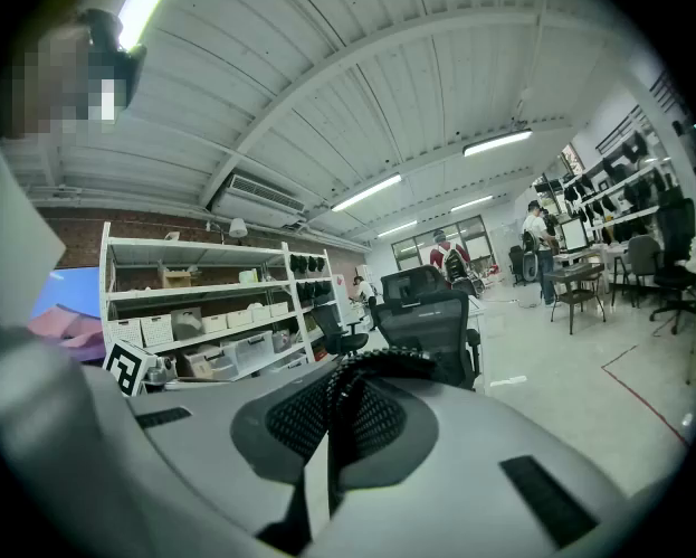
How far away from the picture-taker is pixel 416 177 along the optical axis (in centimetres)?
299.2

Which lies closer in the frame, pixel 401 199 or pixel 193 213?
pixel 193 213

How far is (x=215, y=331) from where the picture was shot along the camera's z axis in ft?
4.263

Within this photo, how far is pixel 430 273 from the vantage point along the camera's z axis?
31.58 inches

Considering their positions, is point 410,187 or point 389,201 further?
point 389,201

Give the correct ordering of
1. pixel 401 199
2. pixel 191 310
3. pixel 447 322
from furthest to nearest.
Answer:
pixel 401 199 > pixel 191 310 > pixel 447 322

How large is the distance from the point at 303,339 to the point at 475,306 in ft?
6.520

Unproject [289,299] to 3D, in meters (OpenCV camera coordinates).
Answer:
(-1.034, 0.360, 2.909)

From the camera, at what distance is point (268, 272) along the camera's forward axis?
2.685m

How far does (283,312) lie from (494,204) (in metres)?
6.899

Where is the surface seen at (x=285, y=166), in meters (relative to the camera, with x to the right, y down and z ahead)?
(-0.846, -1.544, 1.975)

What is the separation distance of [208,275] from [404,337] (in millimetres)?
2390

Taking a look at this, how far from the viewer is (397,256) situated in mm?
5942

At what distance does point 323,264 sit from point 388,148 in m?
2.115

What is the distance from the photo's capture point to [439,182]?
10.891 feet

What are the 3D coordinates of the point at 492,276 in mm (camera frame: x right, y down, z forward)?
(4769, -68, 4658)

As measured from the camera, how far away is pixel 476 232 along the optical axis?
494.3 cm

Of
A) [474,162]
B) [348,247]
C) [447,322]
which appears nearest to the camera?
[447,322]

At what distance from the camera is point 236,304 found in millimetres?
2094

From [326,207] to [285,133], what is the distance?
1.291 metres

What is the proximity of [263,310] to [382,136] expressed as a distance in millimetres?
2675

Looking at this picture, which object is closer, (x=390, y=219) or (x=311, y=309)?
(x=311, y=309)

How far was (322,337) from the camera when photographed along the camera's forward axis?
98.25 inches
